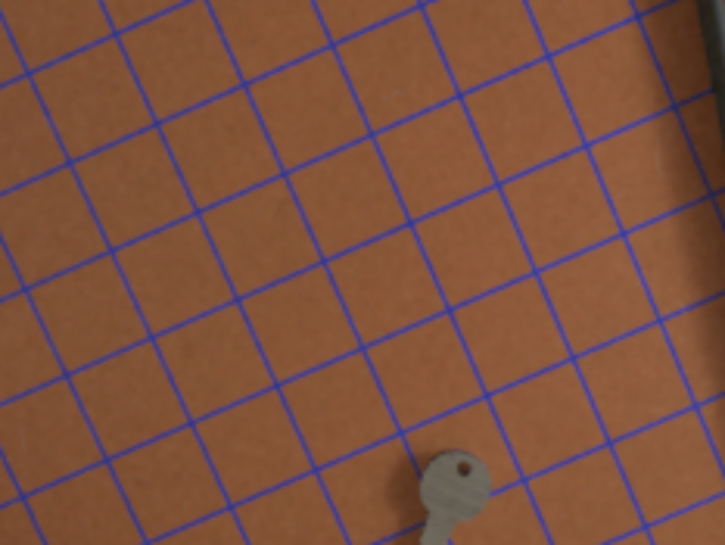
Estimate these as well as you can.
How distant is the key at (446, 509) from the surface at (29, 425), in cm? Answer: Approx. 11.5 cm
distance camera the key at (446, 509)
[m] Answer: Approx. 0.196 m
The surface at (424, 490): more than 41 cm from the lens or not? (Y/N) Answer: N
